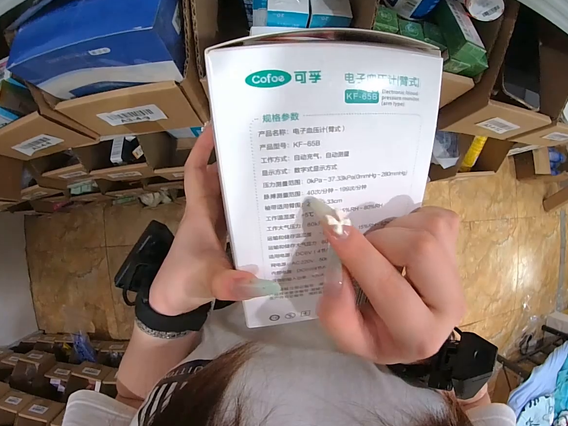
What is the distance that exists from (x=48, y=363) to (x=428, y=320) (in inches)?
50.14

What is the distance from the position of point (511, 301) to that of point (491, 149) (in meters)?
1.59

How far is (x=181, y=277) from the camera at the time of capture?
7.32 inches

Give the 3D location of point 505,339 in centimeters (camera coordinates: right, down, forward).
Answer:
(157.0, 82.6, 152.3)

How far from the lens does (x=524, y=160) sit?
1429 millimetres

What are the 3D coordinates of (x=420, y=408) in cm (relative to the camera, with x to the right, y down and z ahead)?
(9.6, 12.9, 15.6)

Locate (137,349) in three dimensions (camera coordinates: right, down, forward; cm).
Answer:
(-13.6, 12.6, 23.4)

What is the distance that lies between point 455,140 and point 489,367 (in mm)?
526

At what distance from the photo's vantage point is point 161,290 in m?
0.20

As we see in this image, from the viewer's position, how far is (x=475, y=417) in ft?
0.61

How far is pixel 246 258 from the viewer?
0.15 metres

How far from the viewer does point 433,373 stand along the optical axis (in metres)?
0.17

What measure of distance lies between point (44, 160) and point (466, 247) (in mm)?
1852

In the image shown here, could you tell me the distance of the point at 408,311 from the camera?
0.12 metres

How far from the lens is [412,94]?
0.12m

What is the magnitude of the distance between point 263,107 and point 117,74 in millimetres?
176

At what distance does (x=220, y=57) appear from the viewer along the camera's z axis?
0.10 meters
